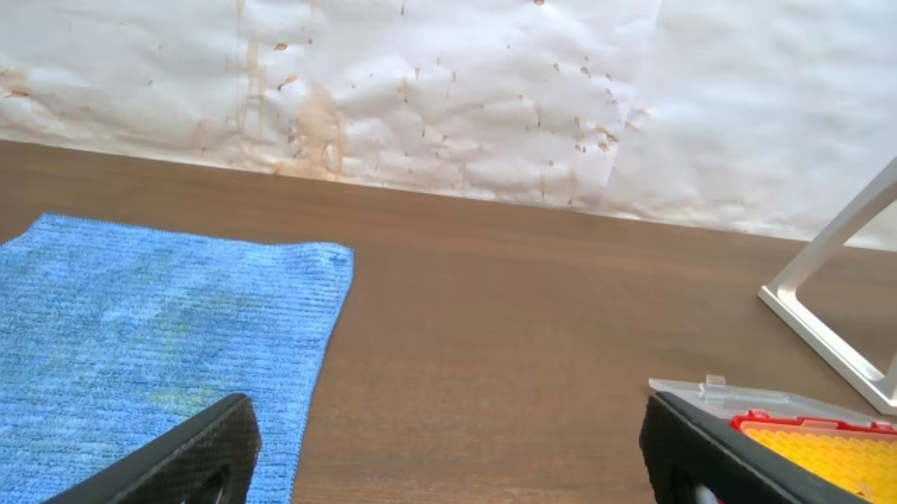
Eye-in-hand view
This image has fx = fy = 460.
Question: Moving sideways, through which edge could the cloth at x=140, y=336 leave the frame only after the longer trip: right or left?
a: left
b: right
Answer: b: right

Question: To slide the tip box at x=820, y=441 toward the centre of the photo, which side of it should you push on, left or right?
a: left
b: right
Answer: b: right

